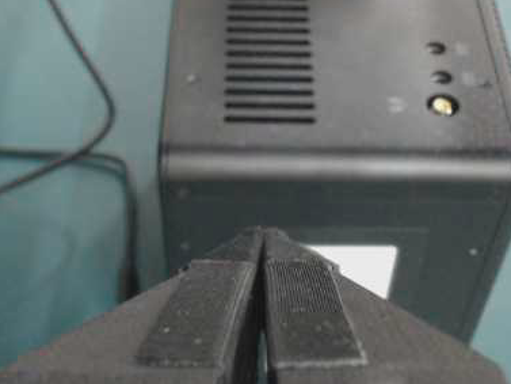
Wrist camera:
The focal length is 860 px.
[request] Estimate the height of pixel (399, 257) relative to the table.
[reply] roughly 14.9 cm
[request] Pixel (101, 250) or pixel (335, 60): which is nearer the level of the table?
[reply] pixel (101, 250)
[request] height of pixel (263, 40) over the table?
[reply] roughly 19.5 cm
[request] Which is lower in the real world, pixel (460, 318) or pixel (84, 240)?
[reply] pixel (84, 240)
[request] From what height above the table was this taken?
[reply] roughly 38.7 cm
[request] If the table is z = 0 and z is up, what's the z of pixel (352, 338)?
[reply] roughly 31.4 cm
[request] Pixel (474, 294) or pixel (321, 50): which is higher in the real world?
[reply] pixel (321, 50)
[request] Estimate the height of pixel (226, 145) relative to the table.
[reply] roughly 19.3 cm
